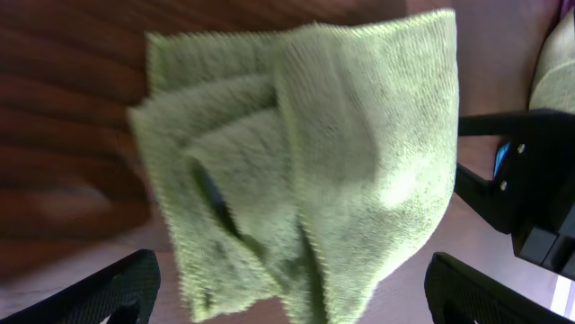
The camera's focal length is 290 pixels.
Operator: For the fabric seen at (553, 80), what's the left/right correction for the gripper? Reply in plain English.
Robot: Measured sideways from the fingers, the position of the fabric seen at (553, 80) is 12.3 inches right.
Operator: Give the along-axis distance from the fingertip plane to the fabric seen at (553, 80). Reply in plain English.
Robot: Along the gripper's pointing direction, the fabric seen at (553, 80) lies ahead of the fingertips by 11.0 inches.
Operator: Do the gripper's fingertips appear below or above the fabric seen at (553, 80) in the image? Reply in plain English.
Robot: The gripper's fingertips appear below the fabric seen at (553, 80) in the image.
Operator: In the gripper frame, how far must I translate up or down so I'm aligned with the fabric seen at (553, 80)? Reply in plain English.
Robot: The end-effector-frame vertical offset from the gripper line to the fabric seen at (553, 80) comes out to 0.4 inches up.
